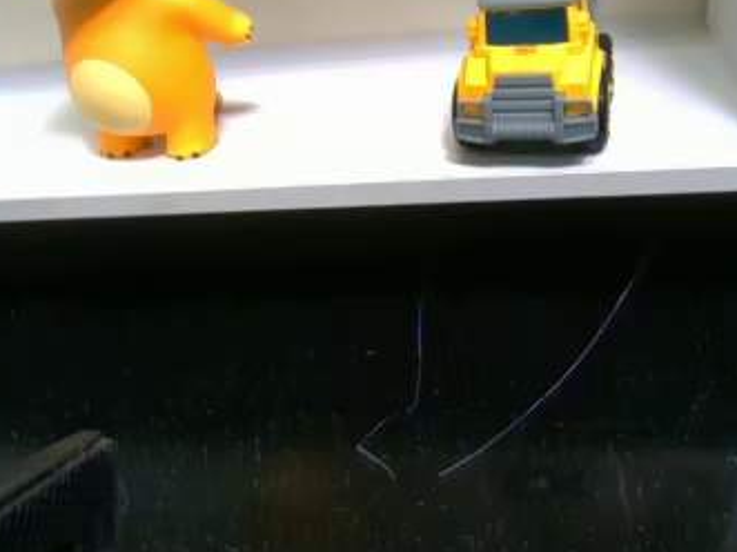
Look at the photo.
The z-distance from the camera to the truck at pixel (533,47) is 28.9 centimetres.
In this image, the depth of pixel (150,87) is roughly 33.1 centimetres.
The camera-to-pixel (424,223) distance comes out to 46.2 centimetres.
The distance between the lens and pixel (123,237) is 50.3 centimetres.
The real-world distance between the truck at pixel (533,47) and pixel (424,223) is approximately 18.5 centimetres.
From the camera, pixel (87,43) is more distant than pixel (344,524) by 4.5 centimetres.
